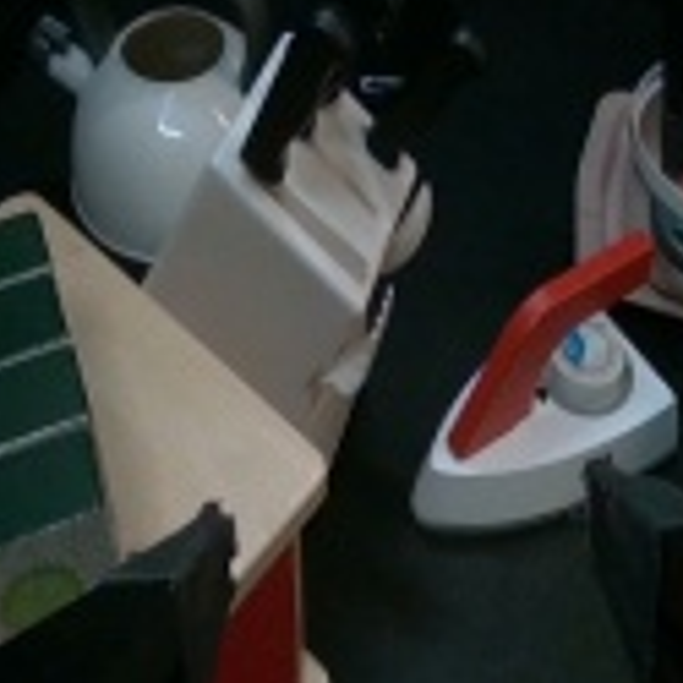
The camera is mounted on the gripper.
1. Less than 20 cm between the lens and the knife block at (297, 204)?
No.
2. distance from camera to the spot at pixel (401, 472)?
About 44.6 cm.
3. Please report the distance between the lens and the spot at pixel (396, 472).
About 44.6 cm.
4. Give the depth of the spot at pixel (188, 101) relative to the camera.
About 46.5 cm.
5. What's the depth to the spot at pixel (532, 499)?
About 41.4 cm.
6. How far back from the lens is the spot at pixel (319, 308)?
About 33.9 cm.
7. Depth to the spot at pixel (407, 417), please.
About 46.5 cm.
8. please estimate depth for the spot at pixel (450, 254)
About 53.1 cm.
